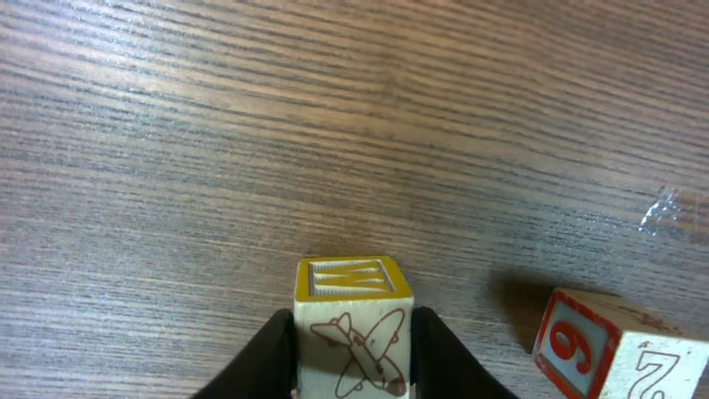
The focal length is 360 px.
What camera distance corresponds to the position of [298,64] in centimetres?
10.5

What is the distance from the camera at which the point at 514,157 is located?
117 millimetres

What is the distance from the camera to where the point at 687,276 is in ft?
0.435

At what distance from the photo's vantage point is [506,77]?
0.367ft

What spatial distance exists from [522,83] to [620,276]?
0.080 m

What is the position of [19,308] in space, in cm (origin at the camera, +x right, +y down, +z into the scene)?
(-10.3, 3.3, 10.9)

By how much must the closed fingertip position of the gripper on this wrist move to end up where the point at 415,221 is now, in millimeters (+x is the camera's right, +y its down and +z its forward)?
(20, -27, 22)

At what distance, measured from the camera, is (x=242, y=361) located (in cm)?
6.5

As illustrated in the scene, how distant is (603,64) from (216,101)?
12.1cm

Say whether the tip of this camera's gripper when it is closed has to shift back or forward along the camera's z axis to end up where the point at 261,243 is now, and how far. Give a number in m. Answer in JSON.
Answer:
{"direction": "forward", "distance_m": 0.018}

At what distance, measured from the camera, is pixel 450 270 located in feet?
0.399

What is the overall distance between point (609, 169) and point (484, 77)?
0.055 metres

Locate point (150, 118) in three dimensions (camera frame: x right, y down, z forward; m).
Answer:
(-0.060, -0.024, 0.103)

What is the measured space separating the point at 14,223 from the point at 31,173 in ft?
0.052

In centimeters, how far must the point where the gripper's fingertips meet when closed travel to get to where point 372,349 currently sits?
0.9

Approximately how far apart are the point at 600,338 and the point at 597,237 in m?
0.037

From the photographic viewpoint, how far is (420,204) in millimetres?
116

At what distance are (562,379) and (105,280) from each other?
149 mm

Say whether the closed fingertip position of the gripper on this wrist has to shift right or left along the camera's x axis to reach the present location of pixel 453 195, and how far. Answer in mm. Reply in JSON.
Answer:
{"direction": "right", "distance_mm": 32}

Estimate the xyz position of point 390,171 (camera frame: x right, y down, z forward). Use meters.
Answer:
(0.011, -0.009, 0.113)

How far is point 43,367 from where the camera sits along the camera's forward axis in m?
0.113

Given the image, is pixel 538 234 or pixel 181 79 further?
pixel 538 234

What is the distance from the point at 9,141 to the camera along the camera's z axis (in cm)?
10.0
